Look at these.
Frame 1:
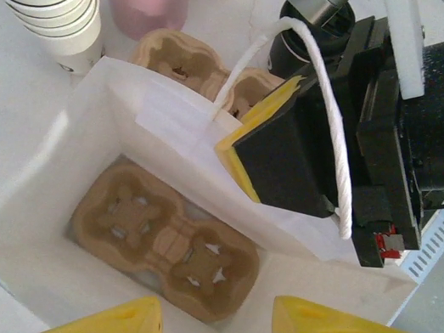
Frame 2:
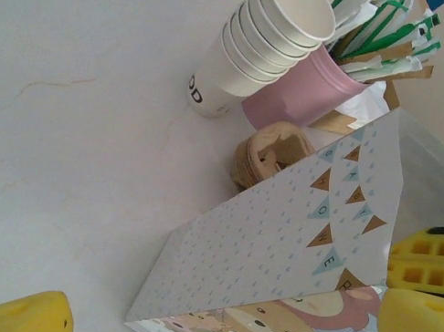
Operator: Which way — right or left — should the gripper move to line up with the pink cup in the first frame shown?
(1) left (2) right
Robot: (1)
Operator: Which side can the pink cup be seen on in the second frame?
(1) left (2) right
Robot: (2)
